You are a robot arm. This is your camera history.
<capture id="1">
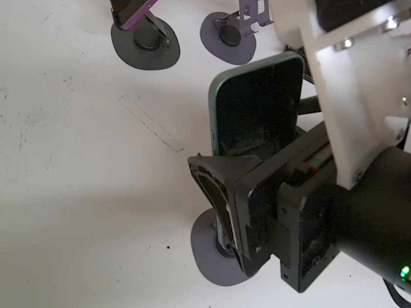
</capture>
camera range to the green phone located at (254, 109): 7.3 in
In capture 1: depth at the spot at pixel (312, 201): 4.7 in
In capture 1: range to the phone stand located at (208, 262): 11.8 in
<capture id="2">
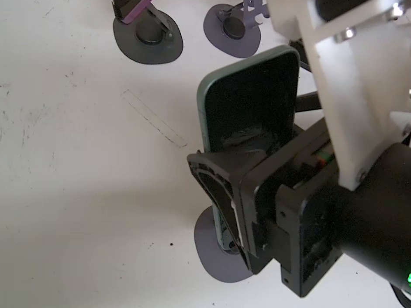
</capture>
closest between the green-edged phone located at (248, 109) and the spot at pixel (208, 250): The green-edged phone located at (248, 109)
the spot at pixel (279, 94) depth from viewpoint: 7.3 in
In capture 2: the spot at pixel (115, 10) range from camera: 13.2 in
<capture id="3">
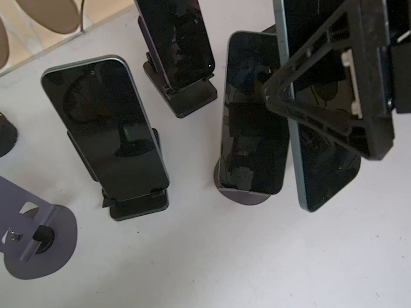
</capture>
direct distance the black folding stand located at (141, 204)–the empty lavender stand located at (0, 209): 5.2 in
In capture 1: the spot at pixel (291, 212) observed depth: 4.7 in
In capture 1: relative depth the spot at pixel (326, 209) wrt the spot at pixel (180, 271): -6.5 in
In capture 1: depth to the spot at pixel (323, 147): 5.4 in
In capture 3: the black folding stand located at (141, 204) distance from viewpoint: 14.1 in
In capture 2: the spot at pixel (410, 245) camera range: 3.9 in
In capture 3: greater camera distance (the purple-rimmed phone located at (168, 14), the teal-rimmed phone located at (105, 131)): The purple-rimmed phone
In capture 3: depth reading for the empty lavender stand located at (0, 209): 11.7 in
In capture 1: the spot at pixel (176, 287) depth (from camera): 11.2 in
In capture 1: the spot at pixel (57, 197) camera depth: 11.8 in
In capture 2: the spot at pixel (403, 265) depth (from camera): 4.0 in
